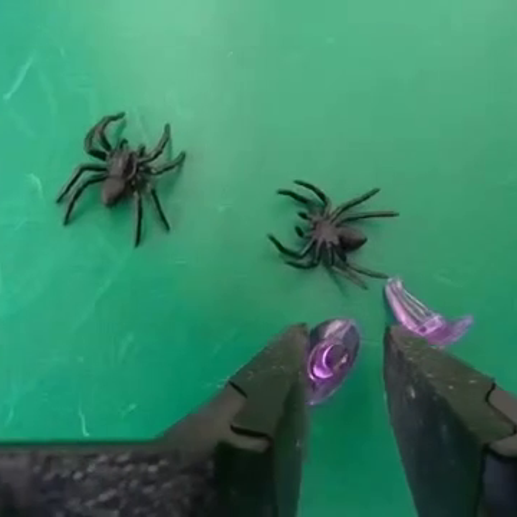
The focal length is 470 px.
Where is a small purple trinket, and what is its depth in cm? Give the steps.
Location: (331, 358)
Opposite edges: (333, 319), (333, 392)
Size in the image = 392 − 319 = 73 px
Actual size ≈ 1.8 cm
Depth = focal length × actual size / size in the image = 470 × 1.8 / 73 = 11.6 cm
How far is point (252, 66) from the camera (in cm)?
13.3
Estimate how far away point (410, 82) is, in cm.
14.3
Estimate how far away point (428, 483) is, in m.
0.078
